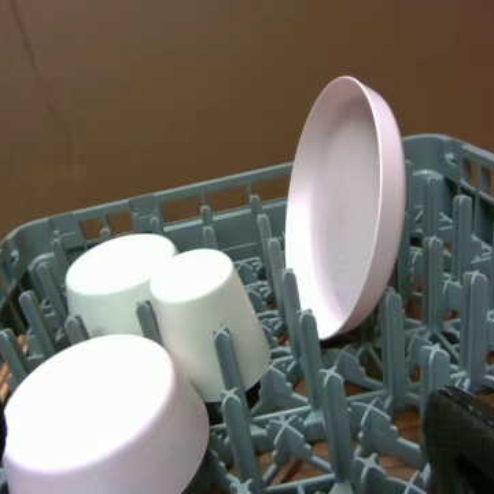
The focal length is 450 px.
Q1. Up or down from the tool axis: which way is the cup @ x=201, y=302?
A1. down

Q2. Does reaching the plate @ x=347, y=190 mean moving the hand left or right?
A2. right

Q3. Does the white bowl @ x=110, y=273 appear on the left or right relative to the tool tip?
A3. left

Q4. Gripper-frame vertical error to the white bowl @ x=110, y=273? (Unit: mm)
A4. 102 down

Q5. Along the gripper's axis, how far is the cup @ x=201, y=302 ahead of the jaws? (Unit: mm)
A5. 158

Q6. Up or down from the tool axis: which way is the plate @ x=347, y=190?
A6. down

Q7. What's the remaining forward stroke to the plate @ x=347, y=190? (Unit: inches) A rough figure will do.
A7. 10

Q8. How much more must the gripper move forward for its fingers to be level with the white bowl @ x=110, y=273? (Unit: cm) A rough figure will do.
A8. 25

